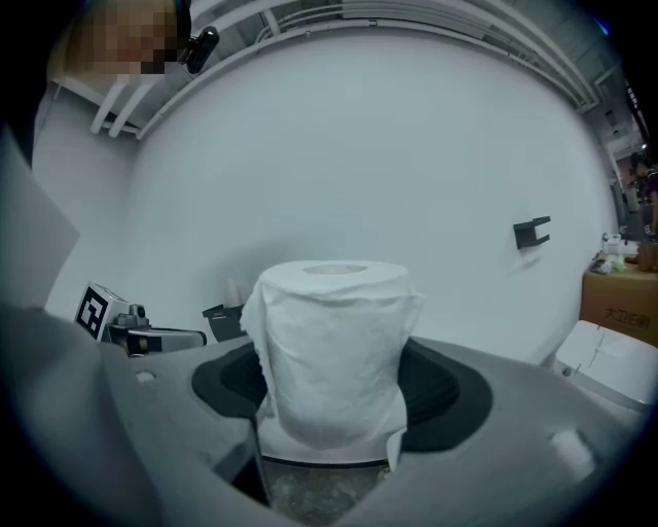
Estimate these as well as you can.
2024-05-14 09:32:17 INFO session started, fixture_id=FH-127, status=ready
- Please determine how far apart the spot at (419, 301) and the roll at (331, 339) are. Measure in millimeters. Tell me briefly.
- Around 463 mm, point to point.
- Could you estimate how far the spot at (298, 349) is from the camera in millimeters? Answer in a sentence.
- It's 59 mm away.
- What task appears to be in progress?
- Handling a toilet paper roll
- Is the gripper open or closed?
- The gripper is open, with its jaws spread to either side of the object between them.
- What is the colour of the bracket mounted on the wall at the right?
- The wall-mounted bracket is black.
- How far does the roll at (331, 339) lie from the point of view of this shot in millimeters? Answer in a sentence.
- The roll at (331, 339) sits about 58 mm away.
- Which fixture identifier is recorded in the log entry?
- FH-127
